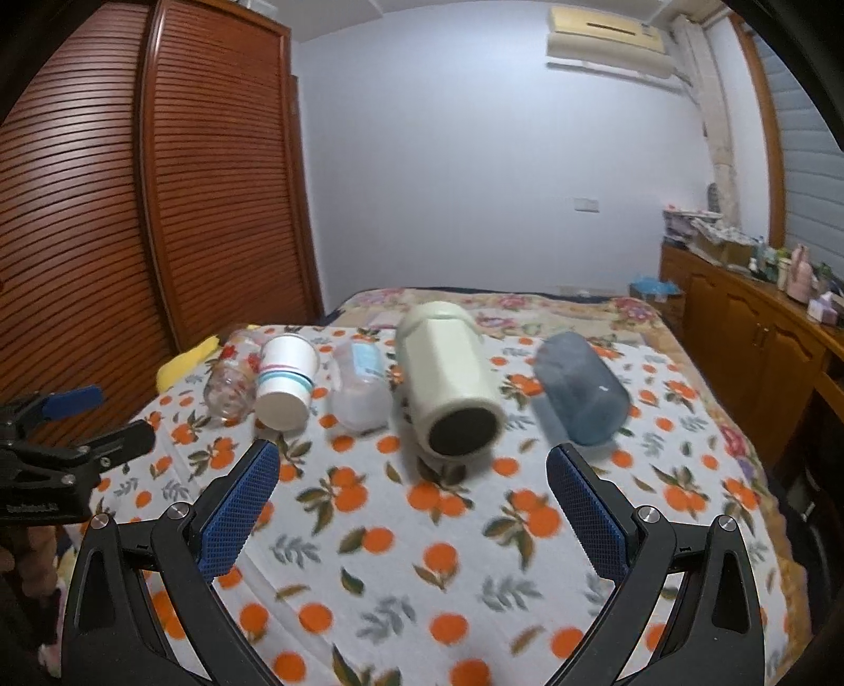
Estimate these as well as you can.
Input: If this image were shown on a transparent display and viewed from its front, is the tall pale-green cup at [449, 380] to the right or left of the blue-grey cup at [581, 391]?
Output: left
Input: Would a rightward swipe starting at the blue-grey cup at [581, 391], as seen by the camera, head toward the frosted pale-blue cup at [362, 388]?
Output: no
